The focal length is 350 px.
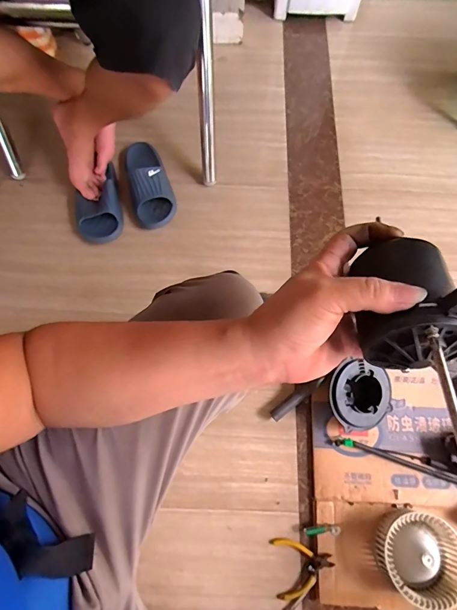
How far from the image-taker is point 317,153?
1076 millimetres

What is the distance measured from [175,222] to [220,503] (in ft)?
2.25

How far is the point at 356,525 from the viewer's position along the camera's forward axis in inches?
27.62

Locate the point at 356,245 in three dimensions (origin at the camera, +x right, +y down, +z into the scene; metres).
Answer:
(0.103, -0.048, 0.281)

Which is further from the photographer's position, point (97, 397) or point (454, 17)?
point (454, 17)

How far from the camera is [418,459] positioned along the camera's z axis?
742 mm

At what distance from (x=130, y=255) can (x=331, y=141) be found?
726 millimetres

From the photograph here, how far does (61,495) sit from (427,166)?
1.19m

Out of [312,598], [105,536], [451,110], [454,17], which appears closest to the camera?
[105,536]

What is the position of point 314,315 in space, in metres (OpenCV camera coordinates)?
(0.057, 0.007, 0.233)

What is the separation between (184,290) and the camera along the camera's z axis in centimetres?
36.9

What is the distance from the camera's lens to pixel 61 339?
0.29 metres

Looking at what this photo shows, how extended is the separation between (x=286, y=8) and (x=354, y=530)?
1677 millimetres

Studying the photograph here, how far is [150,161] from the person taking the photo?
3.312 feet

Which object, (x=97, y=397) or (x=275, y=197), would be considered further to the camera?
(x=275, y=197)

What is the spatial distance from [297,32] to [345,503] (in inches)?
61.19

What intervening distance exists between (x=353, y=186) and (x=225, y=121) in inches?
17.60

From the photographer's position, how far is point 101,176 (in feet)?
3.21

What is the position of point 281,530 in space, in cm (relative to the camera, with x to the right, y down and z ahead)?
(10.7, 45.5, 70.7)

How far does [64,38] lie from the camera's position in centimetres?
138.9

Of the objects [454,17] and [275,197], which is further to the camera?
[454,17]

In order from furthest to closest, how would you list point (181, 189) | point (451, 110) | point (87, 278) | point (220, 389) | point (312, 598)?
point (451, 110), point (181, 189), point (87, 278), point (312, 598), point (220, 389)

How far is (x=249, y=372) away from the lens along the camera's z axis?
26.2 centimetres
